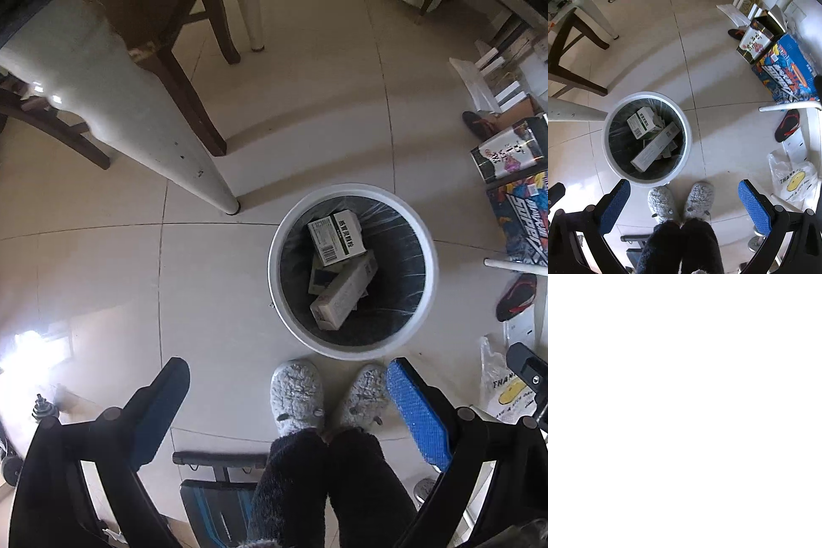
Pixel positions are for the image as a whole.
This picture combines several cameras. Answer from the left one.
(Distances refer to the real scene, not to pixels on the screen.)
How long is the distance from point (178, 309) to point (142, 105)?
1.790 ft

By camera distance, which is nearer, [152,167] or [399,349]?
[152,167]

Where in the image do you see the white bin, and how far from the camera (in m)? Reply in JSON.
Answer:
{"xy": [279, 291], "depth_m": 0.352}

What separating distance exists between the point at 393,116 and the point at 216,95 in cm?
52.4

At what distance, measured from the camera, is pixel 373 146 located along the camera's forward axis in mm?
600

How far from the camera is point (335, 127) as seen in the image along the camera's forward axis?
1.986ft

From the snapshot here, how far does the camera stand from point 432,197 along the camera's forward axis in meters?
0.593

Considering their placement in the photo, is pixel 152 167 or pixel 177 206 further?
pixel 177 206

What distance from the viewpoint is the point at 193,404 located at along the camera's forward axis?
25.22 inches

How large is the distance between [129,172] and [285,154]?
0.460 metres

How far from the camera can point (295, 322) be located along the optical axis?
13.93 inches

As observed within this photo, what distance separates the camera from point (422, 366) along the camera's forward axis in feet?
1.974

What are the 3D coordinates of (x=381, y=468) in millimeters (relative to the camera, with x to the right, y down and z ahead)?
(213, 393, 381)

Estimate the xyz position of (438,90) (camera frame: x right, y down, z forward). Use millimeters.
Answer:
(546, -642, 579)

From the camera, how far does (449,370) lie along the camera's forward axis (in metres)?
0.596

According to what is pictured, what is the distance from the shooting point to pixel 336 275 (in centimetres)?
48.8

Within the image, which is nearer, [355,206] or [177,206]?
[355,206]

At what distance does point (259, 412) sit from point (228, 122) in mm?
803
